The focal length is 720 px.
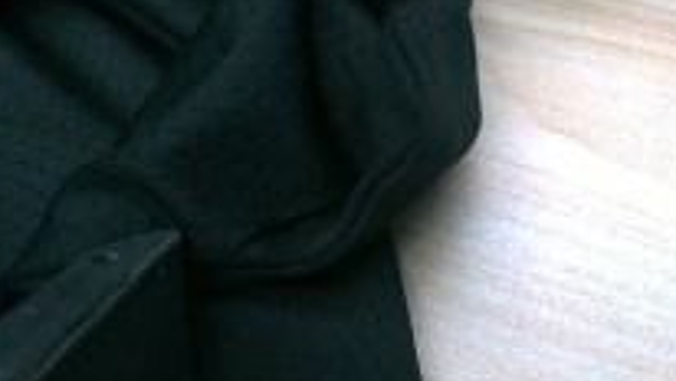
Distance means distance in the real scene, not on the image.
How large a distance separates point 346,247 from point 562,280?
0.119 ft

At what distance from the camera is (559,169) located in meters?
0.12

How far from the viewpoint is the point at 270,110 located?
104 mm

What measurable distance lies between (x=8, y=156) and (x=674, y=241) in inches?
4.11

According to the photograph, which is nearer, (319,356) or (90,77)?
(319,356)

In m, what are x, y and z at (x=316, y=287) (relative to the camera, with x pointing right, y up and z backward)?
(-0.003, -0.013, -0.098)

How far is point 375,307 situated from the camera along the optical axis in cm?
9.5

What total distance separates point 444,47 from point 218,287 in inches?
1.98

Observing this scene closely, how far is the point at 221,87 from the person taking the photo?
0.10 meters

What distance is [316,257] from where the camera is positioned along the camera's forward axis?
98mm

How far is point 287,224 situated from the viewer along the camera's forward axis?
102 mm

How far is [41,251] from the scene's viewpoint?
0.331ft

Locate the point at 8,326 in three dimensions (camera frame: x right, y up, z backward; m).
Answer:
(-0.030, -0.013, -0.071)

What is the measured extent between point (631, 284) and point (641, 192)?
17mm

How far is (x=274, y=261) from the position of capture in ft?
0.32

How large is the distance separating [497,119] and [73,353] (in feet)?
0.26

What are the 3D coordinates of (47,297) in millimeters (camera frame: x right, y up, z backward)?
(-29, -11, -77)

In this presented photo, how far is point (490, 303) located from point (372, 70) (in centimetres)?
4.1

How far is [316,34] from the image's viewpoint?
0.392 ft
